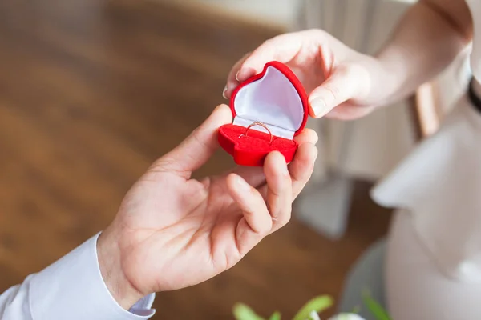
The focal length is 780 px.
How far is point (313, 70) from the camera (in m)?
0.577
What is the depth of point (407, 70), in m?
0.610
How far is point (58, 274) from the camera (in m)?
0.512
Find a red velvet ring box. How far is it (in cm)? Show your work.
Location: (268, 110)
Edge pixels: (240, 164), (290, 70)
Apparent size = √((290 - 240)² + (164 - 70)²) = 106 px
Physical size ≈ 7.2 cm
Depth = focal length × physical size / apparent size = 780 × 7.2 / 106 = 53.0 cm
